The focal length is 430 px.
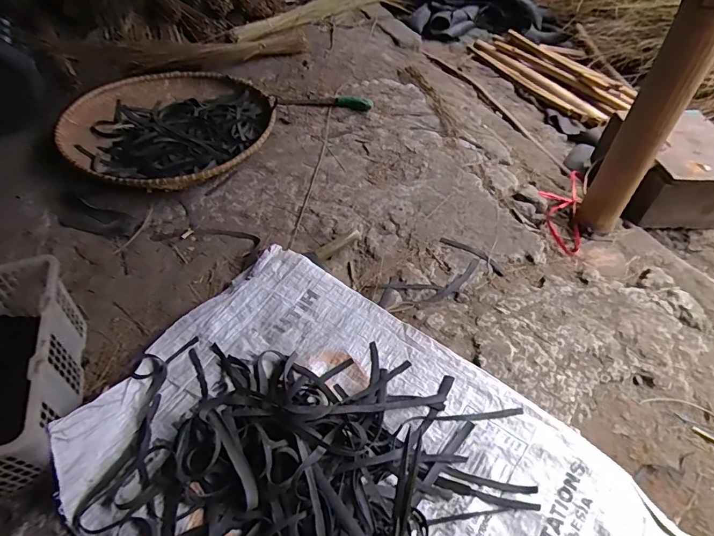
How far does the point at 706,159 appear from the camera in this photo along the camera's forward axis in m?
0.981

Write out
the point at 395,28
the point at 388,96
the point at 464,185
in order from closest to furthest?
the point at 464,185, the point at 388,96, the point at 395,28

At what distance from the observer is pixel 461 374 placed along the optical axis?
71.2 centimetres

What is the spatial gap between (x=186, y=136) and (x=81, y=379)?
66.0cm

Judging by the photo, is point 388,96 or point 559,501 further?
point 388,96

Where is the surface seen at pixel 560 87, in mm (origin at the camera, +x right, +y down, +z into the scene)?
(721, -637, 1509)

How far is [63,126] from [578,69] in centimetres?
159.8

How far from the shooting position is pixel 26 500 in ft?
1.958

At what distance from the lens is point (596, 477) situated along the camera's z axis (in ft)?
2.029

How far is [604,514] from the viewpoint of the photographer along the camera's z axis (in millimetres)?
588

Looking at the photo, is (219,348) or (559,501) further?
(219,348)

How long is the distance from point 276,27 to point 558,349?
4.878ft

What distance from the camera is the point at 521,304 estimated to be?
807mm

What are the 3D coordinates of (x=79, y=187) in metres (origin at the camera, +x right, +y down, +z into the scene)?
(-0.601, -0.175, 0.923)

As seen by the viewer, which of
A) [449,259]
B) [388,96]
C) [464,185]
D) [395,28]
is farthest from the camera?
[395,28]

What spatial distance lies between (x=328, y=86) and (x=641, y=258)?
1005 mm

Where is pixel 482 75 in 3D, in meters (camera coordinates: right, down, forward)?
(0.471, -0.718, 1.595)

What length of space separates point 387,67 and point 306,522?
1370 mm

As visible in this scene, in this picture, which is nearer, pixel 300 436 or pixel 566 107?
pixel 300 436

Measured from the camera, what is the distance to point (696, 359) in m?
0.764

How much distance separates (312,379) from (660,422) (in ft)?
1.871

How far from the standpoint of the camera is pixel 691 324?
0.799 meters

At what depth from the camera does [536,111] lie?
1.431m
